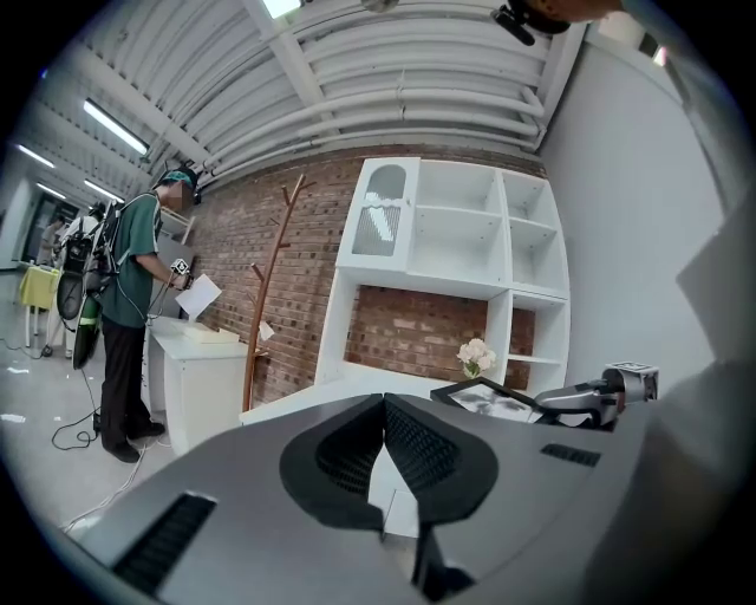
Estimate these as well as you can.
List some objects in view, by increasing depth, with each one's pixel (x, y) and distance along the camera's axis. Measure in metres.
white flower: [477, 347]; 0.609 m
wooden coat rack: [265, 278]; 0.701 m
white cabinet: [378, 227]; 0.736 m
white cabinet: [538, 261]; 0.747 m
white cabinet: [460, 235]; 0.866 m

